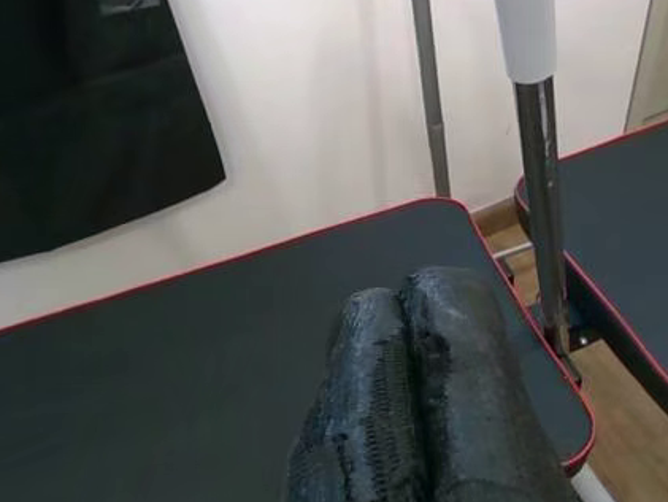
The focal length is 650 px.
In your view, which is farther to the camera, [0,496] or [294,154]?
[294,154]

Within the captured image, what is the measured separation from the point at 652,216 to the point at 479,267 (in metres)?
0.160

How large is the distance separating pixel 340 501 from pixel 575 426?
1.337 feet

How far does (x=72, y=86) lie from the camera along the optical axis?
67.3 cm

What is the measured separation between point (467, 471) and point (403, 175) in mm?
944

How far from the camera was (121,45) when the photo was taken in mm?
664

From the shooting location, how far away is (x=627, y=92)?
1.038 metres

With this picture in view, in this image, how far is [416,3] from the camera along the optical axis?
68.4cm

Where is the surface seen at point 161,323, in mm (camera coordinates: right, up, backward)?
(-145, -60, -559)

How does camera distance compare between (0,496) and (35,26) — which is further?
(35,26)

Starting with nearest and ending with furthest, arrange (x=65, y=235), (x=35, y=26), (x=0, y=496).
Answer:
(x=0, y=496) → (x=35, y=26) → (x=65, y=235)

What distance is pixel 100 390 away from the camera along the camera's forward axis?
523 millimetres

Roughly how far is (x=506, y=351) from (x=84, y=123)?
70.4 centimetres

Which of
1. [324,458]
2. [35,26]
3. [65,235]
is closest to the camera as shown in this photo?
[324,458]

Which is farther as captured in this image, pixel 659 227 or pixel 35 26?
pixel 35 26

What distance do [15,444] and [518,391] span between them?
0.516 metres

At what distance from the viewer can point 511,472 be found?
6.3 centimetres

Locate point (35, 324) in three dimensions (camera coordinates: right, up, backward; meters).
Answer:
(-0.260, -0.064, -0.582)

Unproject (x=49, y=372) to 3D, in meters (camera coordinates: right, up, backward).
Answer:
(-0.230, -0.098, -0.542)

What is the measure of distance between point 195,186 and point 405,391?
2.492 ft

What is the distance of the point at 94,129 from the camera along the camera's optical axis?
2.332 ft

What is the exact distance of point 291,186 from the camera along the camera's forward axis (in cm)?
93.1

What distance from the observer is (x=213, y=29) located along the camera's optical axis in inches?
29.02
